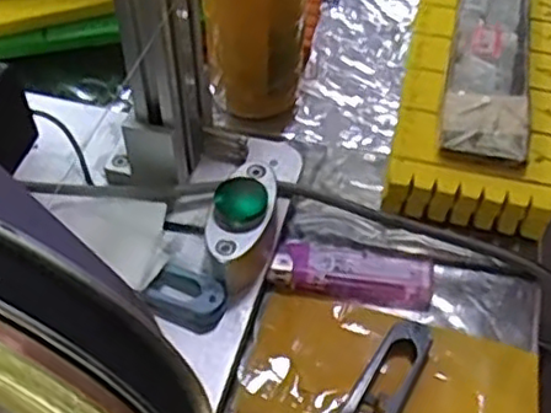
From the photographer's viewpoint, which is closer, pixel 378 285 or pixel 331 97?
pixel 378 285

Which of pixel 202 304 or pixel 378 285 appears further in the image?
pixel 378 285

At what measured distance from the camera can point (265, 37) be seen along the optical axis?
0.395 meters

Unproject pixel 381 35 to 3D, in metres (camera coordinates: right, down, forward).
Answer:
(0.069, -0.111, 0.501)

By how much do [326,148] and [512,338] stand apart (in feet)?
0.473

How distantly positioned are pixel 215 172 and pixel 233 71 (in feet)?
0.214

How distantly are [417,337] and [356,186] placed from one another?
0.313 feet

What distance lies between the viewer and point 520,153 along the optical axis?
1.255 ft

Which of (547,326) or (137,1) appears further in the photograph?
(547,326)

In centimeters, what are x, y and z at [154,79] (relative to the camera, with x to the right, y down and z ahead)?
(-5.2, -5.4, 32.7)

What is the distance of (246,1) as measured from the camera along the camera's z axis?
0.380 meters

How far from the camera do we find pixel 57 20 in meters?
0.442

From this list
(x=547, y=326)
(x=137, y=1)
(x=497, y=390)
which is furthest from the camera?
(x=547, y=326)

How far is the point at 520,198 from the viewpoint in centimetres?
37.4

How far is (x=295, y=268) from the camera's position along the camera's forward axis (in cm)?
36.0

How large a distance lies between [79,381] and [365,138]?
327 millimetres

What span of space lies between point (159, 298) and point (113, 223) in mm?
44

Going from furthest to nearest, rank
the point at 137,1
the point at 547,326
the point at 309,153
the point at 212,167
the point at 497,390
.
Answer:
the point at 547,326 > the point at 309,153 > the point at 212,167 > the point at 497,390 > the point at 137,1

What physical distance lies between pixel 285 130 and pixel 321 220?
0.072 metres

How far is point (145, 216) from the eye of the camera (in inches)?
13.92

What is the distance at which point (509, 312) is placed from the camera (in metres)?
0.359

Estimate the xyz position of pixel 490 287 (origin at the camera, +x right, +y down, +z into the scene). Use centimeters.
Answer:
(10.2, 3.8, 36.6)

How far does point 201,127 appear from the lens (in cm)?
38.3
